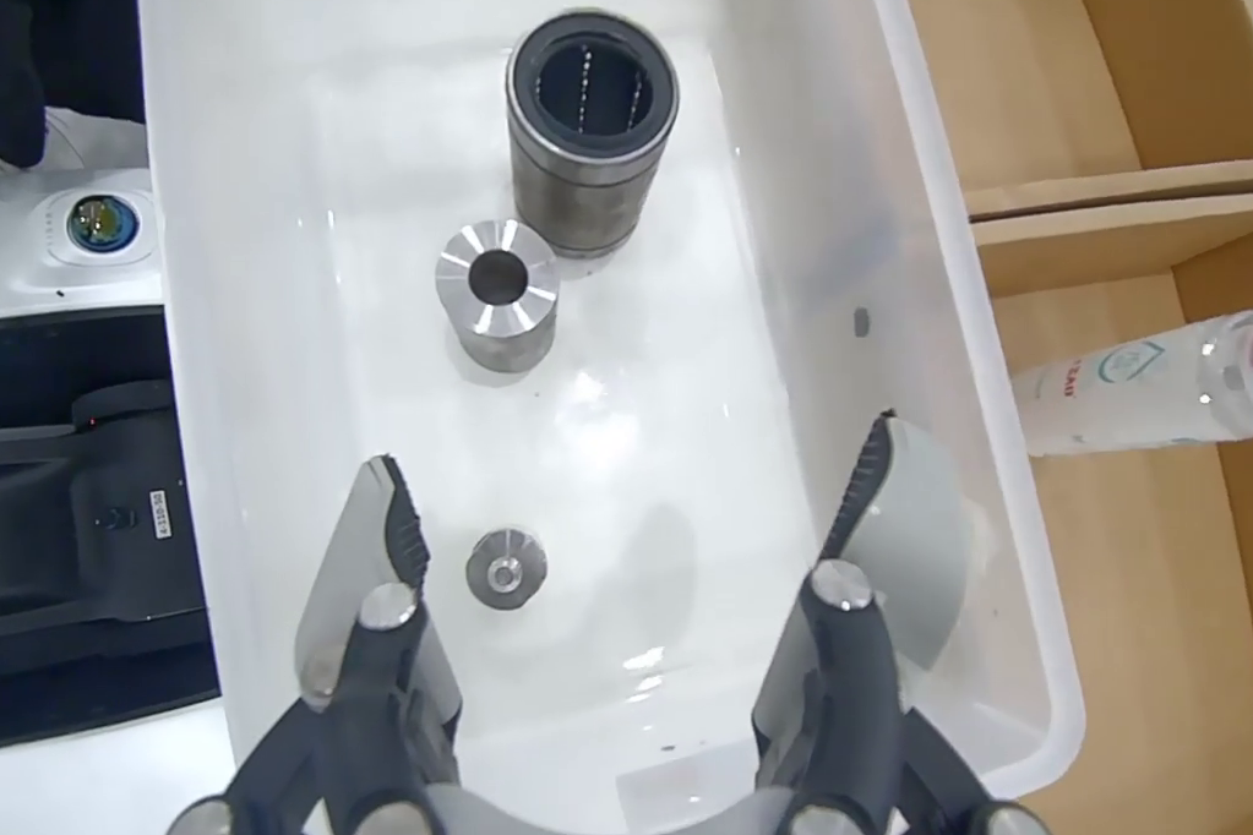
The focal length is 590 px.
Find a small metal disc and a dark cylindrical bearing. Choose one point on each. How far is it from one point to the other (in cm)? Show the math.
Small metal disc: at (504, 565), depth ≈ 17.6 cm
Dark cylindrical bearing: at (594, 145), depth ≈ 16.7 cm
Difference across the image ≈ 12.6 cm
Depth difference = 17.6 - 16.7 = 0.9 cm
Distance = √(difference across the image² + depth difference²) = √(12.6² + 0.9²) = 12.6 cm
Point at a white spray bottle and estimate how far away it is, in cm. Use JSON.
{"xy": [1197, 377], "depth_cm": 16.8}
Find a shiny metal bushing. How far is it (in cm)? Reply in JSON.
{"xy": [497, 293], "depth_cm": 19.2}
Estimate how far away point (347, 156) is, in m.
0.23
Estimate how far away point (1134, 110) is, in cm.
27.3
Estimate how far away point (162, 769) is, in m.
0.40
